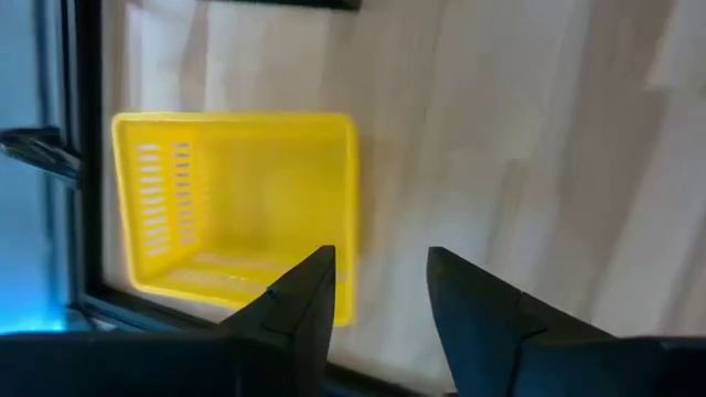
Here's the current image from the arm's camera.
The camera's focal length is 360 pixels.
In this picture, how far from the camera is the spot at pixel (x=416, y=43)?
A. 754mm
B. 402mm
C. 215mm
D. 114mm
-> C. 215mm
In this picture, how far from the camera is the spot at pixel (x=32, y=103)?
A. 154mm
B. 296mm
-> B. 296mm
In this picture, how far from the camera is the spot at pixel (x=170, y=84)?
A. 1156mm
B. 554mm
C. 127mm
D. 265mm
-> D. 265mm
In this picture, how far from the camera is the spot at pixel (x=466, y=369)?
A. 48mm
B. 223mm
C. 80mm
D. 133mm
-> C. 80mm
In this picture, how far from the camera is the spot at pixel (x=359, y=159)?
A. 237mm
B. 500mm
-> A. 237mm
In this picture, how far from the camera is the spot at pixel (x=301, y=202)?
A. 402mm
B. 253mm
C. 637mm
-> B. 253mm
How far into the scene is the spot at pixel (x=131, y=122), counting from the camera?
A. 342mm
B. 140mm
C. 219mm
-> C. 219mm
Measure how far the spot at pixel (x=170, y=84) and the spot at pixel (x=416, y=43) are from each other.
A. 108mm
B. 183mm
-> B. 183mm
